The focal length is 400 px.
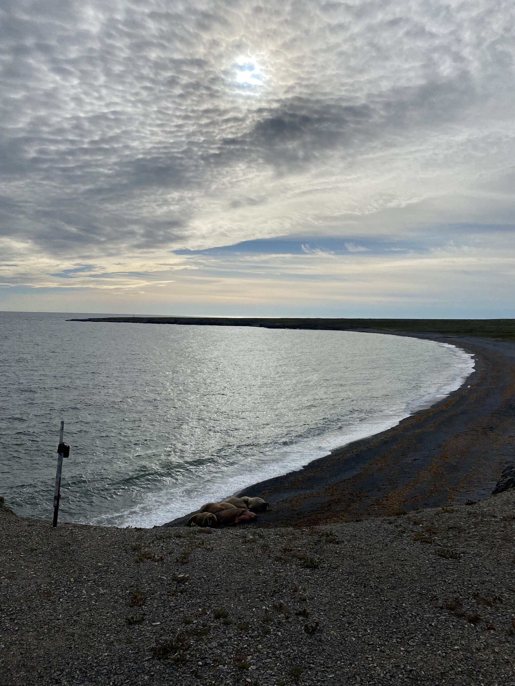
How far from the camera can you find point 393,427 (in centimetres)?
3534

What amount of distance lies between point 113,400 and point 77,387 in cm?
1134

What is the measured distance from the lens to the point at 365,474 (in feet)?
82.7

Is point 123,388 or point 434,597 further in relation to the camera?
point 123,388

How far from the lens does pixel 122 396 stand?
165ft

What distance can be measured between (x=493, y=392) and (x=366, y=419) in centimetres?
1802

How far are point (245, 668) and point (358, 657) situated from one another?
2.64 metres

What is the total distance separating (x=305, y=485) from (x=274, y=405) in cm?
2345

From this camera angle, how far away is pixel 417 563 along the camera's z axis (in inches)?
510

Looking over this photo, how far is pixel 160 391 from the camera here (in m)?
55.5

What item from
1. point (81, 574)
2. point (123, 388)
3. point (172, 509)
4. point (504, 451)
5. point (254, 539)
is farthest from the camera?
point (123, 388)

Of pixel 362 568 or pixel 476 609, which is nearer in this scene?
pixel 476 609

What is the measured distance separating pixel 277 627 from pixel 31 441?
28525 mm

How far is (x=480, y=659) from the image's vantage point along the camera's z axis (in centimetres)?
902

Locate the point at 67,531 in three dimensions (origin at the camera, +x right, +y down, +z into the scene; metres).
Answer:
(-7.76, 7.71, 16.22)

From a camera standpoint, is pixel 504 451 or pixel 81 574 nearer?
pixel 81 574

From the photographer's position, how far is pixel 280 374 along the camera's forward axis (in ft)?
242

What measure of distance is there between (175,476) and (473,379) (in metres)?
47.4

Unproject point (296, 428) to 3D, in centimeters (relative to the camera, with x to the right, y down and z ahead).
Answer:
(366, 803, 3738)

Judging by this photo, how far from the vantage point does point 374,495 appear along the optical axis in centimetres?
2194

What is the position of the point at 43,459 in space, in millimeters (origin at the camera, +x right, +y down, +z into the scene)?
(-15268, 8320, 28281)

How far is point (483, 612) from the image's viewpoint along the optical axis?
10492 millimetres

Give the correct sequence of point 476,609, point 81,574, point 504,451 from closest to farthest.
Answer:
point 476,609, point 81,574, point 504,451
